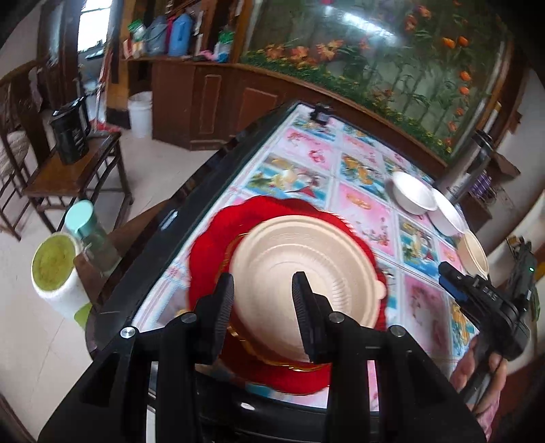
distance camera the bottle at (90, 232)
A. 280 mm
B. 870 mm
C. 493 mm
A
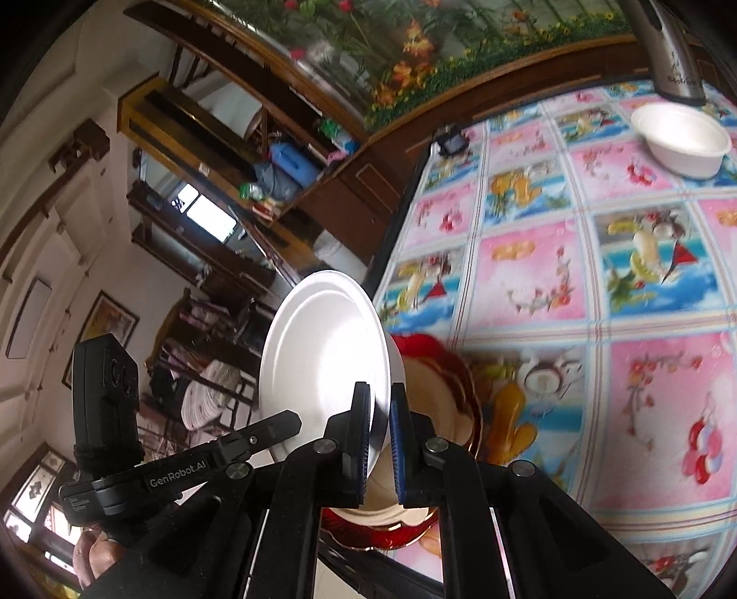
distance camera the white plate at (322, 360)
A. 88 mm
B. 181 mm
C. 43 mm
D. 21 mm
B
